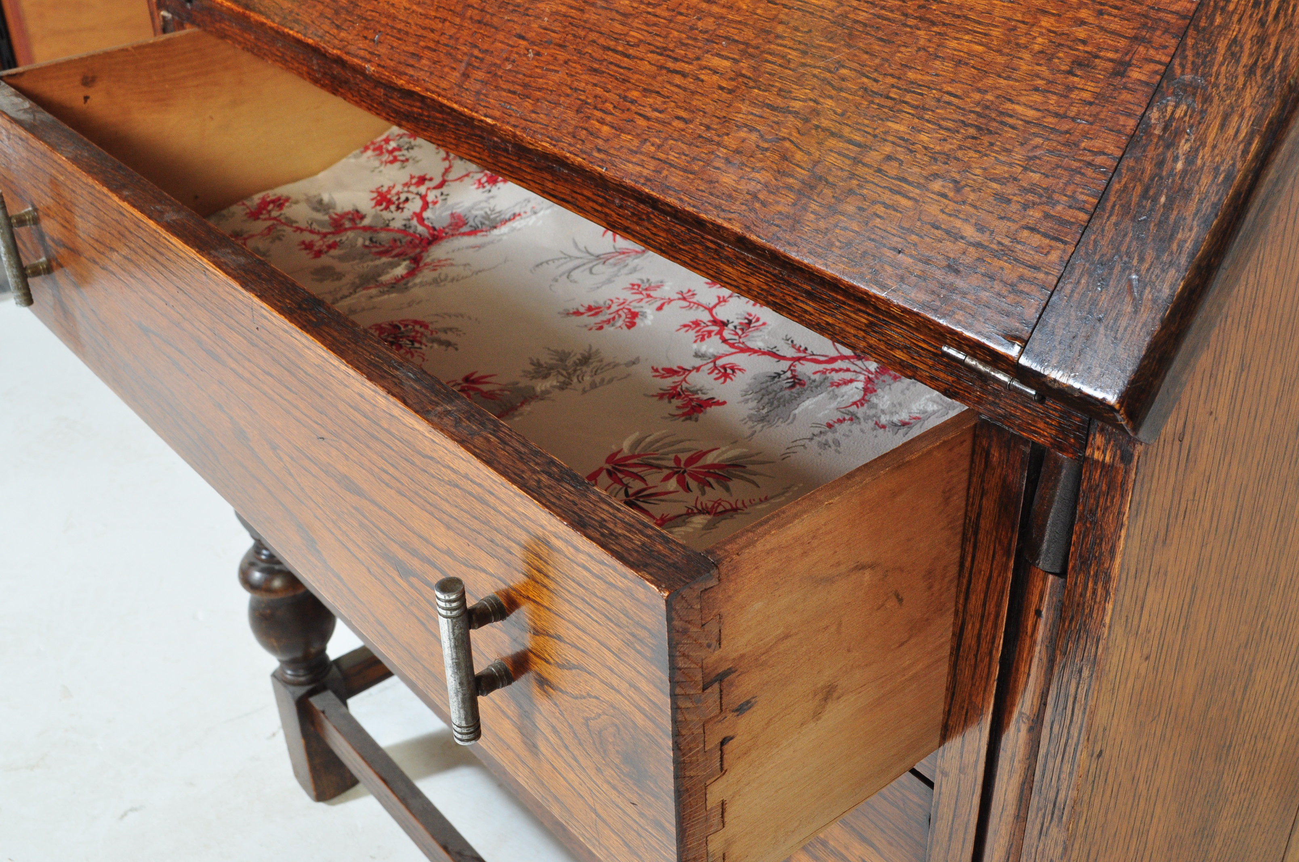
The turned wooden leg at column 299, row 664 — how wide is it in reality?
6 centimeters
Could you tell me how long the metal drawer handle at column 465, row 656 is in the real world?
9 centimeters
